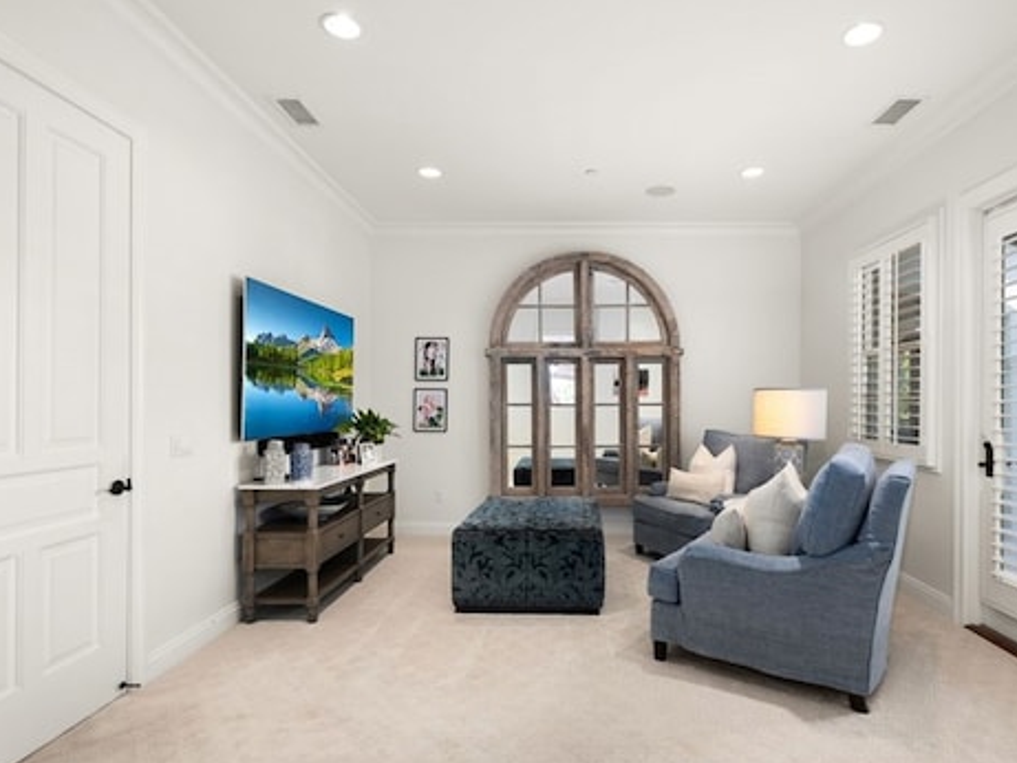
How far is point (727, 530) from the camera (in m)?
2.812
